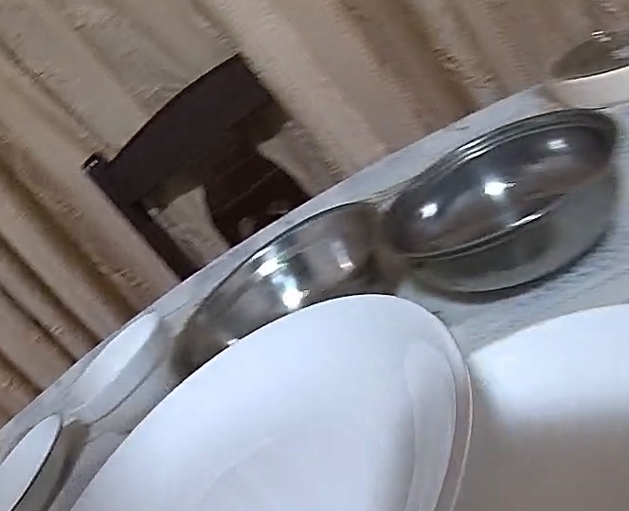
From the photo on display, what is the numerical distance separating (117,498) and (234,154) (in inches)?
28.41

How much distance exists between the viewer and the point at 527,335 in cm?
19.9

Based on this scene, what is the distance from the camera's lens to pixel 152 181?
940 mm

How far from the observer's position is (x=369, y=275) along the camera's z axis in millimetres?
331

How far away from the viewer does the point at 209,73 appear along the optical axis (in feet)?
2.800

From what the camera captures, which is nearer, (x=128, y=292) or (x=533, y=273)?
(x=533, y=273)

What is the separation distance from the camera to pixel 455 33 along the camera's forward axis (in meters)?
0.738

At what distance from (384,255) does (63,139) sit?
2.666 ft

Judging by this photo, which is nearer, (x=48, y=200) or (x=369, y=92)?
(x=369, y=92)

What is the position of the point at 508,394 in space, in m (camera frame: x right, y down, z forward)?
(0.069, 0.048, 0.196)

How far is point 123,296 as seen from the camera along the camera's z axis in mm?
1055

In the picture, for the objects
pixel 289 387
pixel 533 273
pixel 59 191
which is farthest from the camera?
pixel 59 191

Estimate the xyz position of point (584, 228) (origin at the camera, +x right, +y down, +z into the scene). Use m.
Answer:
(0.123, -0.018, 0.253)

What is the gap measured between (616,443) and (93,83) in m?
0.943

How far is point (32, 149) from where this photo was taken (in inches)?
37.09

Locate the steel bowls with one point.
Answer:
[496, 219]

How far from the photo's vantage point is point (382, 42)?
2.376ft

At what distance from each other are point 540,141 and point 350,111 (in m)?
0.446
